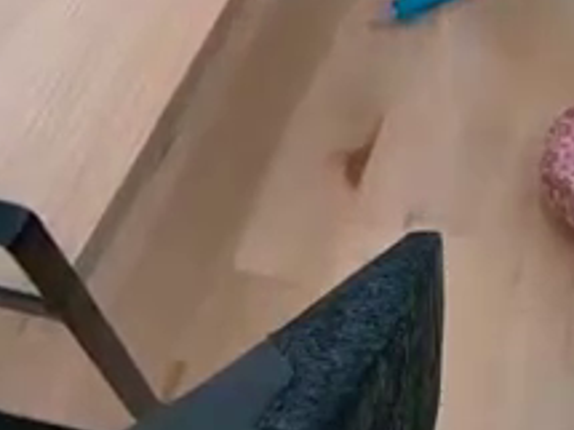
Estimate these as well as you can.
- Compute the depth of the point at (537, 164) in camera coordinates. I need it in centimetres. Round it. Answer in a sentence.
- The range from the camera to the point at (537, 164) is 42cm.
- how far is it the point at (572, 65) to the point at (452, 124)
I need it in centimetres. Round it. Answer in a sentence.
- The actual distance between the point at (572, 65) and the point at (452, 124) is close to 8cm.
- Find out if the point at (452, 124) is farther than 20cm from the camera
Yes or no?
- yes
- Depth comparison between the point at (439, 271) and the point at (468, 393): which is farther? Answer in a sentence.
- Between the point at (439, 271) and the point at (468, 393), the greater distance from the camera belongs to the point at (468, 393).
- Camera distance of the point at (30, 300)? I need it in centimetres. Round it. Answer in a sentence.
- Relative to the camera, the point at (30, 300) sits at a depth of 25cm.
